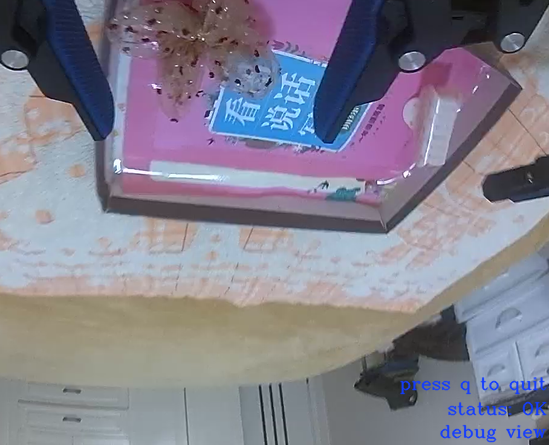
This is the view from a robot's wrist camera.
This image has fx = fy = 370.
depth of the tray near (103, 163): 26 cm
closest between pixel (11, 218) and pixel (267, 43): pixel (267, 43)
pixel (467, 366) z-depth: 185 cm
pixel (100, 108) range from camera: 10 cm
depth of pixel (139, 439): 205 cm
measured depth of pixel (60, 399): 197 cm
